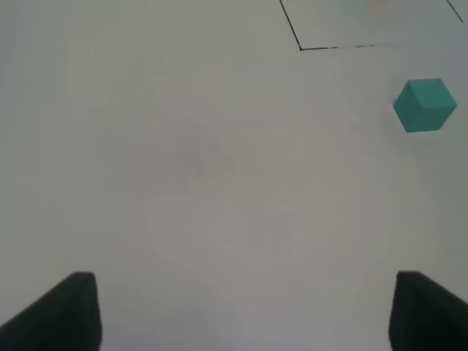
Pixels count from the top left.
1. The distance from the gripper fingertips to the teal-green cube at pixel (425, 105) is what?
approx. 39.2 centimeters
